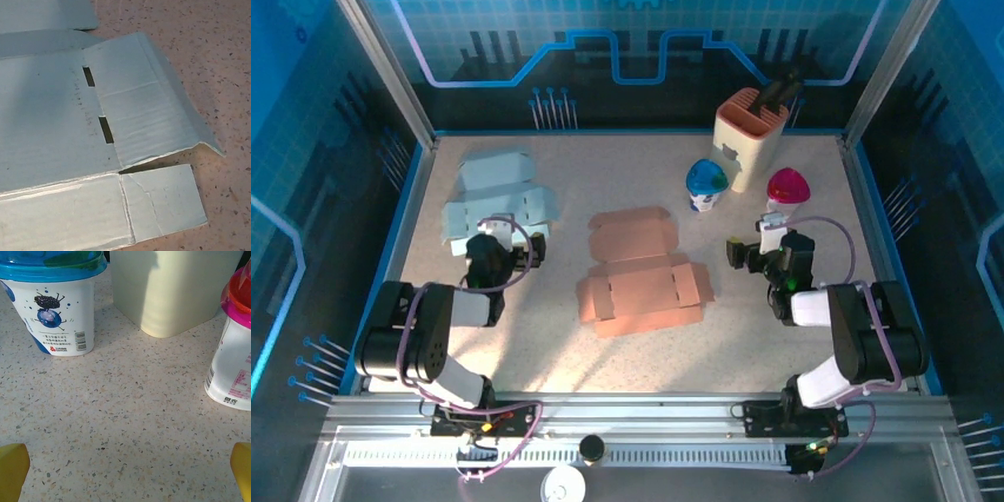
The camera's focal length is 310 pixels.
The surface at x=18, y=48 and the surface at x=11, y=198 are 12.0 centimeters apart.
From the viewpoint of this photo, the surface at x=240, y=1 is 34.1 centimeters away.
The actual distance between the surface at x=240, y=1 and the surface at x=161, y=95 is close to 21.7 centimeters.
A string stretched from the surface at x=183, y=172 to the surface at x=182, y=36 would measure 15.5 centimeters.
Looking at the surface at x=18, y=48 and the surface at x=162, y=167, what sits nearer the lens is the surface at x=162, y=167.
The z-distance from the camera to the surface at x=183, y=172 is 17.7 centimeters.
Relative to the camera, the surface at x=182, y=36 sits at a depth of 28.7 centimeters.
